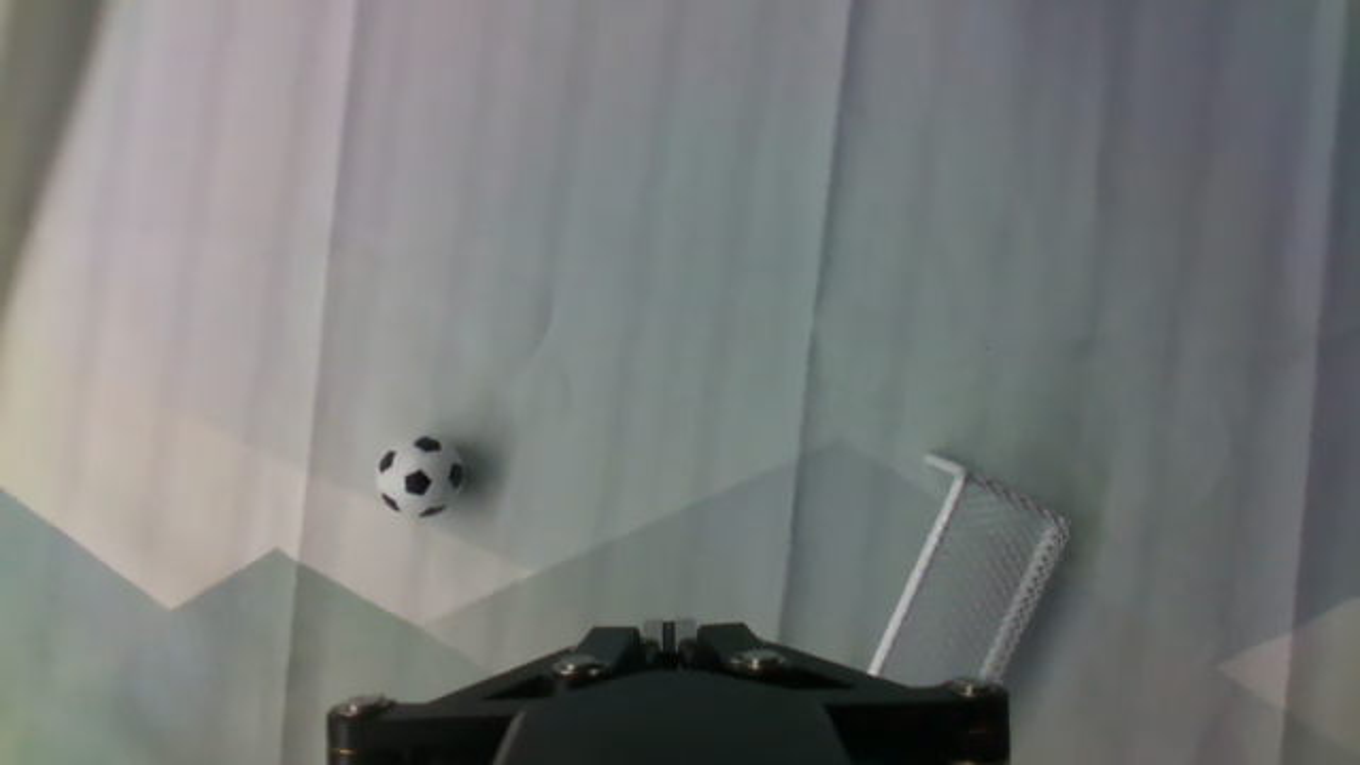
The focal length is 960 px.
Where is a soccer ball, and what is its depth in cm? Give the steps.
Pixel: (417, 466)
Opposite edges: (382, 494), (463, 462)
Size in pixels = sqrt((463 - 382)^2 + (494 - 462)^2) = 87 px
Physical size: about 3.5 cm
Distance from the camera = focal length * physical size / size in pixels = 960 * 3.5 / 87 = 38.6 cm
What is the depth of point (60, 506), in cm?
42.6
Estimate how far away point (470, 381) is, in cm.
42.7
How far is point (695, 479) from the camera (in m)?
0.427
